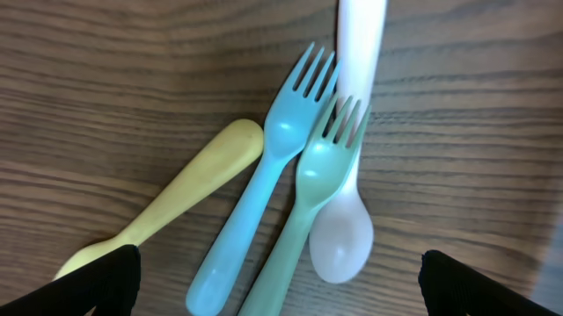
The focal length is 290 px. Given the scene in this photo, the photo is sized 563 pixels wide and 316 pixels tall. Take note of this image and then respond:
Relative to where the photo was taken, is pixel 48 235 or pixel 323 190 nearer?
pixel 323 190

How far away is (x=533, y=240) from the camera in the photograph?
0.154 meters

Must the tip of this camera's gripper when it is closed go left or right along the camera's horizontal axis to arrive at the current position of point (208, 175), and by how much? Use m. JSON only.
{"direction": "left", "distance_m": 0.037}

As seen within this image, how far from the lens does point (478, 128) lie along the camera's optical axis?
0.479ft

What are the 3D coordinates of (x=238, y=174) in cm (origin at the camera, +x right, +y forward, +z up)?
(-2.4, 15.5, -0.8)

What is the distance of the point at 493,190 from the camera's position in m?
0.151

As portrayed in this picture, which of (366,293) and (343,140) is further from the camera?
(366,293)

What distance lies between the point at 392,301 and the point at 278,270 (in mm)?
70

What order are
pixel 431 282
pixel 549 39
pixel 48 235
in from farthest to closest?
1. pixel 48 235
2. pixel 549 39
3. pixel 431 282

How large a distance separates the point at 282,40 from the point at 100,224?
0.145 meters

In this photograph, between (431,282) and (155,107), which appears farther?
(155,107)

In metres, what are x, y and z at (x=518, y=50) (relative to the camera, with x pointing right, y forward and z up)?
(0.116, 0.139, 0.054)

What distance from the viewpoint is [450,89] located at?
0.471 feet

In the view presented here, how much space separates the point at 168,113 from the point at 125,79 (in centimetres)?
2.9

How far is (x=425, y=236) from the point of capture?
157 mm

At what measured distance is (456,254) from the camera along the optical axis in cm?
15.8

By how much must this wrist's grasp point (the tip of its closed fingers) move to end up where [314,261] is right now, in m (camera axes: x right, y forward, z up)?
(0.019, 0.063, -0.023)

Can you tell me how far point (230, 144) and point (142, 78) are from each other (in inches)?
2.31

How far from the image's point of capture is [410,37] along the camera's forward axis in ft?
0.462

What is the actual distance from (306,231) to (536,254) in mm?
127

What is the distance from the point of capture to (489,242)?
0.155 meters

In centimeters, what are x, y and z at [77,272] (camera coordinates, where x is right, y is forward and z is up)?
(-5.2, 7.1, -2.9)

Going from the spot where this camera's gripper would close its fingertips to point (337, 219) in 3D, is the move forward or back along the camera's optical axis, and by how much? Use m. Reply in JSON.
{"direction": "forward", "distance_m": 0.056}

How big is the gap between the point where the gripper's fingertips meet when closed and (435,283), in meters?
0.049

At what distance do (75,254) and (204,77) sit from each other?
124mm

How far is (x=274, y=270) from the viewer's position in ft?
0.503

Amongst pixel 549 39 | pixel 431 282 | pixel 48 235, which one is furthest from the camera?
pixel 48 235
